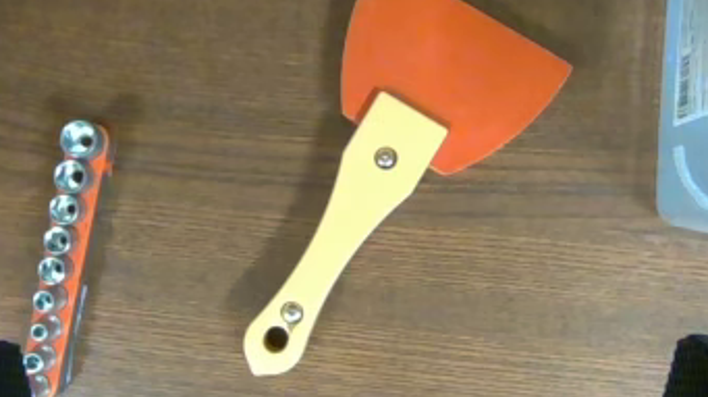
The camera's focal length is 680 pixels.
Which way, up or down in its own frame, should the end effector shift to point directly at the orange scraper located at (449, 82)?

It's down.

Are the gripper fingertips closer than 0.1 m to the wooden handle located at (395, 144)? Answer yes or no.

no

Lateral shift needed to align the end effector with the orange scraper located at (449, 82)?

Just about 4.3 cm to the right.

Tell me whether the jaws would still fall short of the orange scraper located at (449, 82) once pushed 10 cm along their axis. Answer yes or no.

yes

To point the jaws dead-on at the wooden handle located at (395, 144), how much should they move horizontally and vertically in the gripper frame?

Move the gripper 1.9 cm to the right and 5.7 cm down.

